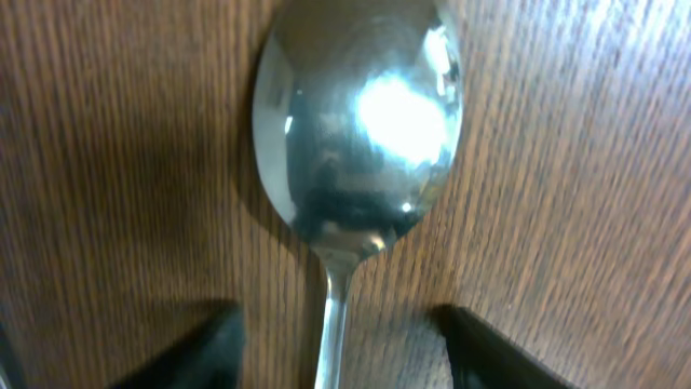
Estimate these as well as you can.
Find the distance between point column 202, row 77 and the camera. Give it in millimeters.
79

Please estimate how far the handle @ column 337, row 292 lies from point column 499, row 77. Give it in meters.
0.065

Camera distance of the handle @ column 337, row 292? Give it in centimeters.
9.2

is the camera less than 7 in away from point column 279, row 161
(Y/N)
Y

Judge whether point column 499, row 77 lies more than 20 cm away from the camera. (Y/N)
N

